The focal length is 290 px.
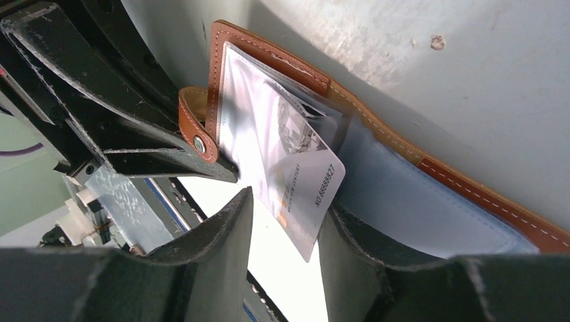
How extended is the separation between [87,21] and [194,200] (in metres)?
0.182

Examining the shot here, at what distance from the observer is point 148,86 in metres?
0.154

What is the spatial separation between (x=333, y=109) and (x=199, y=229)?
66mm

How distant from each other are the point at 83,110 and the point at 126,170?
0.047 metres

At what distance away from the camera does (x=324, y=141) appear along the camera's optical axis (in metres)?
0.116

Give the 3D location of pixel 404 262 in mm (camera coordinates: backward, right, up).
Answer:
(-63, 26, -22)

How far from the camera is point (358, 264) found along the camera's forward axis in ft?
0.209

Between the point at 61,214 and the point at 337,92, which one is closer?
the point at 337,92

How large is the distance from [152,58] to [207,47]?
0.104 ft

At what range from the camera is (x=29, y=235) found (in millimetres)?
1572

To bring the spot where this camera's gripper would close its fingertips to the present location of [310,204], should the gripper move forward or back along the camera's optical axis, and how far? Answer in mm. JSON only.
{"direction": "back", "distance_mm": 20}

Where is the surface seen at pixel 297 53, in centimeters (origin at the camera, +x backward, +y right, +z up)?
(-12.1, 0.4, 4.5)

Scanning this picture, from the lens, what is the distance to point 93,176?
574 millimetres

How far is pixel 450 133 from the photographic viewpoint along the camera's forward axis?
0.097 m

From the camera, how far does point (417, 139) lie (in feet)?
0.345

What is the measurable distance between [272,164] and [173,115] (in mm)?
65

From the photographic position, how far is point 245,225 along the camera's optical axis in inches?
4.53

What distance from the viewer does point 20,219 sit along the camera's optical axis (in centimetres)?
152.2

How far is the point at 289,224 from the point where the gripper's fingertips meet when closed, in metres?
0.016

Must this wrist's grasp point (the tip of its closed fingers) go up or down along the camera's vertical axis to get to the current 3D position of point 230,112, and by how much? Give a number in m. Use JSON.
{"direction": "up", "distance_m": 0.041}

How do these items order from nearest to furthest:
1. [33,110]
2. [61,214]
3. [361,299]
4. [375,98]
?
[361,299]
[375,98]
[33,110]
[61,214]

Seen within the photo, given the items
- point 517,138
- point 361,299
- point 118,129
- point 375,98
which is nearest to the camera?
point 361,299

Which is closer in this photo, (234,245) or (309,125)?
(234,245)

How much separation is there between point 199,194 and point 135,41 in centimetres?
14.9

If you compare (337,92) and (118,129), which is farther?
(118,129)

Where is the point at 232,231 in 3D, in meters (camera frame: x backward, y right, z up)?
(-0.089, -0.017, -0.022)

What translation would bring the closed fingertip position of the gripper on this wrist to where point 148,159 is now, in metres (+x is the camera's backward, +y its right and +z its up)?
(-0.036, -0.087, 0.018)
